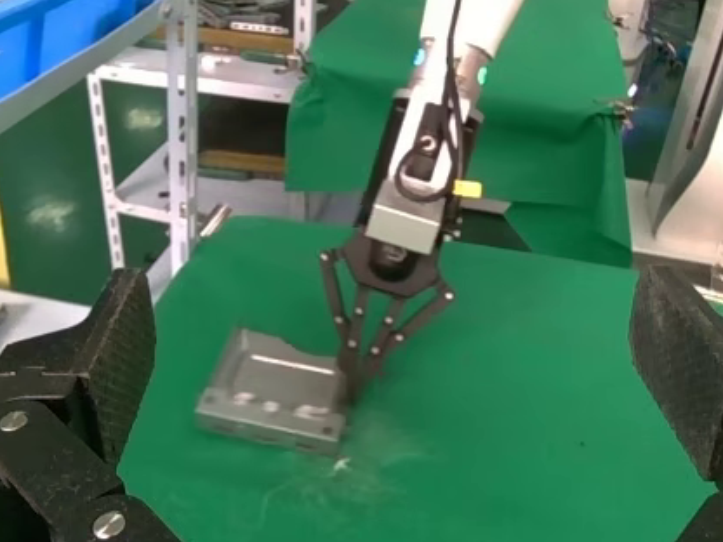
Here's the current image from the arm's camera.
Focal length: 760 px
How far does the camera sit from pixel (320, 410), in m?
0.553
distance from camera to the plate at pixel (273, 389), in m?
0.565
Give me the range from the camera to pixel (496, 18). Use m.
0.554
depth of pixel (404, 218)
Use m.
0.510
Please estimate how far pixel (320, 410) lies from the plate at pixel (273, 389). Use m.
0.040
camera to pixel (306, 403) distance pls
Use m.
0.557
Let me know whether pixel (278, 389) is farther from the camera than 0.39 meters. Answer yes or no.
Yes
